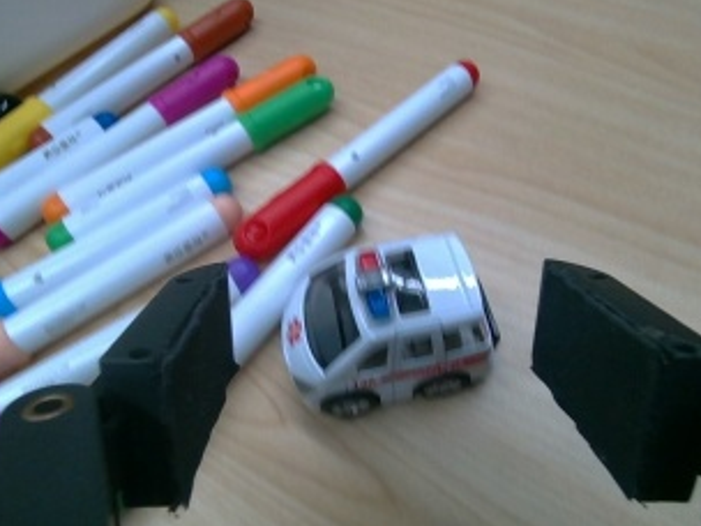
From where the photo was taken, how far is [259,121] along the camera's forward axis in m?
0.212

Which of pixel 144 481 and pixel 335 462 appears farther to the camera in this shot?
pixel 335 462

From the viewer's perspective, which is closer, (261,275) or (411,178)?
(261,275)

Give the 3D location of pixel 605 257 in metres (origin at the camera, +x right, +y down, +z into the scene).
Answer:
(0.091, -0.002, 0.181)

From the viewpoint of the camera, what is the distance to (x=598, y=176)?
0.201 meters

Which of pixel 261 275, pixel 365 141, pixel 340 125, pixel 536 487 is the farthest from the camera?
pixel 340 125

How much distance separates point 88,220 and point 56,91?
0.294 ft

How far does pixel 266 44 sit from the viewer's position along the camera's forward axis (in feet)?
0.872

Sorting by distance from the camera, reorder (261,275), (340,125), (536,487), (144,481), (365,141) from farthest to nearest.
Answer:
(340,125), (365,141), (261,275), (536,487), (144,481)

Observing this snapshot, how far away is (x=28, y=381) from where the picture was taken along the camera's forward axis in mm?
153

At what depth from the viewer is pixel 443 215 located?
7.68 inches

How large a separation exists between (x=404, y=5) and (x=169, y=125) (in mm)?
149

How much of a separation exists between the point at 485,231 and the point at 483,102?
7.4cm

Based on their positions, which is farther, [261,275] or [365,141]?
[365,141]

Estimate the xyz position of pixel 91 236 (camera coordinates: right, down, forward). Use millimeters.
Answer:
(-96, -10, 183)

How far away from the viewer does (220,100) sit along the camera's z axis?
220mm

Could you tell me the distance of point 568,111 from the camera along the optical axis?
8.77 inches

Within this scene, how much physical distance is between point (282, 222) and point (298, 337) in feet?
0.168

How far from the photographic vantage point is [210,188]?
0.194 metres

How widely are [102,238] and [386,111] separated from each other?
0.435 feet

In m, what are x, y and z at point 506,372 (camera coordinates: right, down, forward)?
(0.049, 0.035, 0.160)

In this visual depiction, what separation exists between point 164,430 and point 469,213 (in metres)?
0.153

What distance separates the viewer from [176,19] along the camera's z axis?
0.273 m
